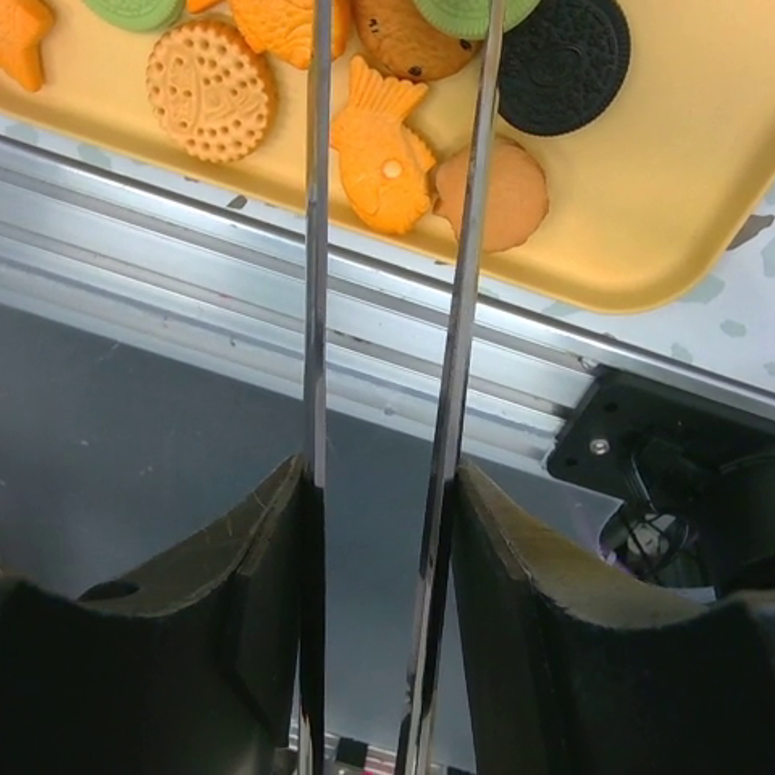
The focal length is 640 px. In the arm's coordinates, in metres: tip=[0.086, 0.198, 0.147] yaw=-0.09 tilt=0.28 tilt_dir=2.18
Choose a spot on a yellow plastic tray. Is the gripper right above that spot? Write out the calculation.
Yellow plastic tray: at (657, 181)
Where the gripper would land: (443, 239)
Offset right in the image ≈ 0.077 m
Offset up in the image ≈ 0.026 m
Image right, in the arm's axes = (cos(yaw), sin(yaw)) = (cos(-0.09), sin(-0.09)) = (0.996, -0.090)
Image up, in the arm's axes = (-sin(yaw), cos(yaw)) = (0.090, 0.996)
Move = offset right · image right + offset up · image up = 0.077 · (0.996, -0.090) + 0.026 · (0.090, 0.996) = (0.079, 0.019) m
Goal = tip + move = (0.086, 0.198) + (0.079, 0.019) = (0.165, 0.217) m
Distance to move = √(0.079² + 0.019²) = 0.081 m
Lined up (within 0.02 m)? 0.081 ≥ 0.02, so no
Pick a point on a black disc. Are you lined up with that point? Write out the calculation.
Black disc: at (569, 52)
Where the gripper would land: (443, 239)
Offset right in the image ≈ 0.037 m
Offset up in the image ≈ 0.069 m
Image right, in the arm's axes = (cos(yaw), sin(yaw)) = (cos(-0.09), sin(-0.09)) = (0.996, -0.090)
Image up, in the arm's axes = (-sin(yaw), cos(yaw)) = (0.090, 0.996)
Move = offset right · image right + offset up · image up = 0.037 · (0.996, -0.090) + 0.069 · (0.090, 0.996) = (0.043, 0.065) m
Goal = tip + move = (0.086, 0.198) + (0.043, 0.065) = (0.129, 0.263) m
Distance to move = √(0.043² + 0.065²) = 0.078 m
Lined up (within 0.02 m)? 0.078 ≥ 0.02, so no
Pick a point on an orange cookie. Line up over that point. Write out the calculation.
Orange cookie: at (209, 84)
Where the gripper would land: (443, 239)
Offset right in the image ≈ -0.086 m
Offset up in the image ≈ 0.054 m
Image right, in the arm's axes = (cos(yaw), sin(yaw)) = (cos(-0.09), sin(-0.09)) = (0.996, -0.090)
Image up, in the arm's axes = (-sin(yaw), cos(yaw)) = (0.090, 0.996)
Move = offset right · image right + offset up · image up = -0.086 · (0.996, -0.090) + 0.054 · (0.090, 0.996) = (-0.081, 0.062) m
Goal = tip + move = (0.086, 0.198) + (-0.081, 0.062) = (0.005, 0.260) m
Distance to move = √((-0.081)² + 0.062²) = 0.102 m
Lined up already (within 0.02 m)? 0.102 ≥ 0.02, so no
